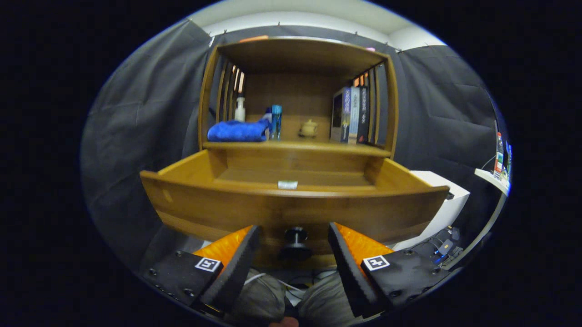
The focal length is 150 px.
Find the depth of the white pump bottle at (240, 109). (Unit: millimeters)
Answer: 553 mm
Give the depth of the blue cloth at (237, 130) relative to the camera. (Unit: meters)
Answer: 0.381 m
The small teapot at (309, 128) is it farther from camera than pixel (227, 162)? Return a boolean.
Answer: true
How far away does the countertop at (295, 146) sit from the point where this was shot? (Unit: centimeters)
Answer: 36.9 cm
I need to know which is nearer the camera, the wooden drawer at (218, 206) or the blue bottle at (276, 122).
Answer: the wooden drawer
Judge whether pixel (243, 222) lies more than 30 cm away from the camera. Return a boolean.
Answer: false
